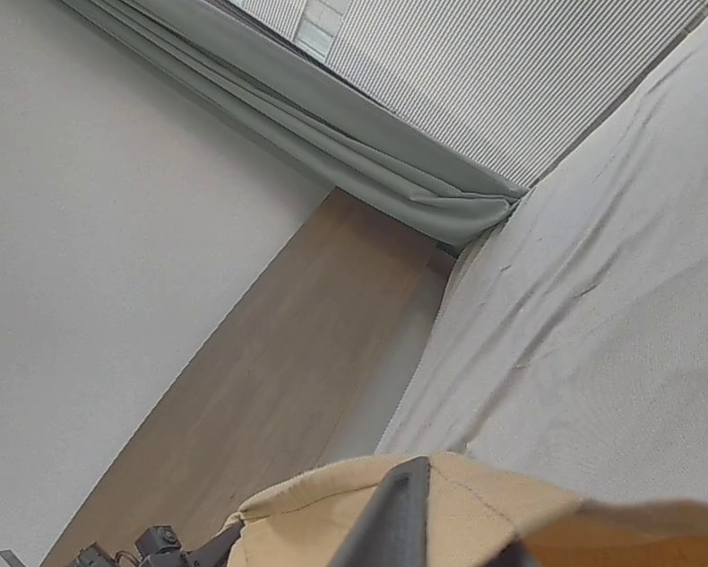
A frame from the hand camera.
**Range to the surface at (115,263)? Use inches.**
The camera is 47.3 in from the surface at (115,263).

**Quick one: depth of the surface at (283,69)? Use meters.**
About 1.291 m from the camera.

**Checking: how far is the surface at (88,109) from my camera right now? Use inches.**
Roughly 54.6 in from the viewpoint.

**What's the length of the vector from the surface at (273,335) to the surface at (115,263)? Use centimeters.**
About 47.0 cm.

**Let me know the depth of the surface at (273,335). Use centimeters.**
Roughly 122.2 cm from the viewpoint.

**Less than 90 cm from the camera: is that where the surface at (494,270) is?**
No

